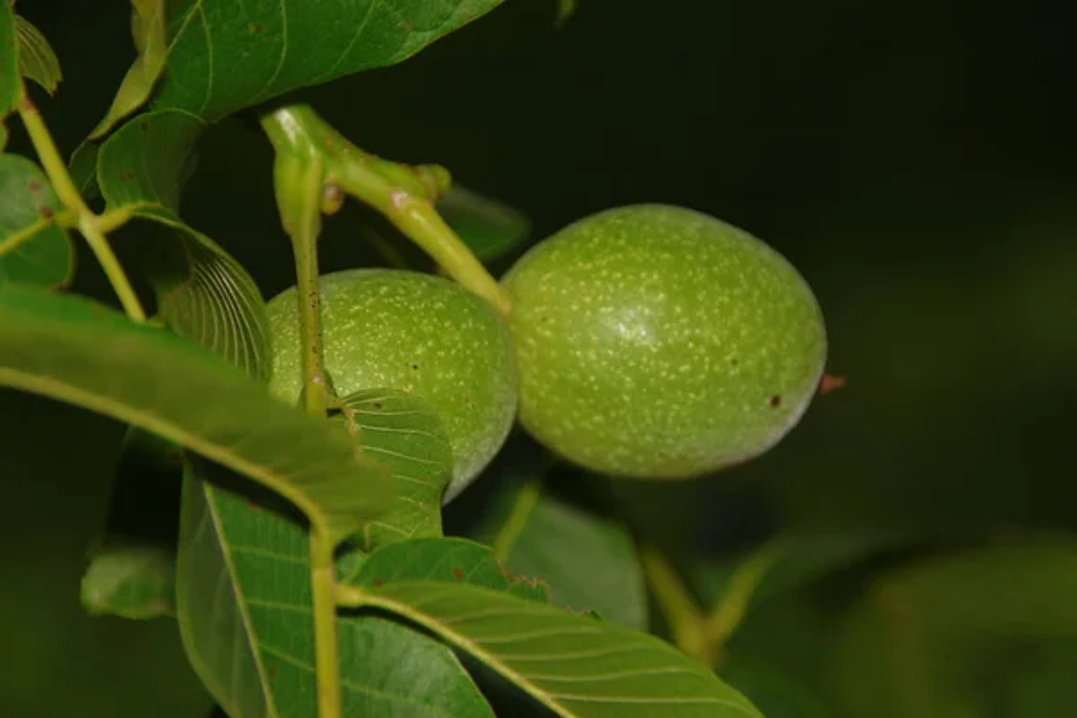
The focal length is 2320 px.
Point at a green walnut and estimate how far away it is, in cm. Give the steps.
Pixel: (661, 341)
Opposite edges: (510, 323), (823, 363)
Span in pixels = √((823 - 510)² + (363 - 323)²) = 316 px
Actual span ≈ 4.9 cm
Depth = focal length · actual span / span in pixels = 2320 · 4.9 / 316 = 36.0 cm
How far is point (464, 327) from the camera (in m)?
0.348
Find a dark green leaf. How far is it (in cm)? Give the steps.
Pixel: (183, 248)
Opposite edges: (126, 126), (259, 377)
Span in pixels = √((259 - 126)² + (377 - 126)²) = 284 px
Actual span ≈ 3.9 cm
Depth = focal length · actual span / span in pixels = 2320 · 3.9 / 284 = 31.9 cm
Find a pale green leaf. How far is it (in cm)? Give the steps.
Pixel: (404, 460)
Opposite edges: (385, 390), (422, 535)
Span in pixels = √((422 - 385)² + (535 - 390)²) = 150 px
Actual span ≈ 2.1 cm
Depth = focal length · actual span / span in pixels = 2320 · 2.1 / 150 = 32.5 cm
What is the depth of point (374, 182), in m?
0.360
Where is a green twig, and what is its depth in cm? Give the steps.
Pixel: (390, 194)
Opposite edges: (280, 108), (508, 298)
Span in pixels = √((508 - 280)² + (298 - 108)²) = 297 px
Actual span ≈ 4.6 cm
Depth = focal length · actual span / span in pixels = 2320 · 4.6 / 297 = 35.9 cm
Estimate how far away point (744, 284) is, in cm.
36.5
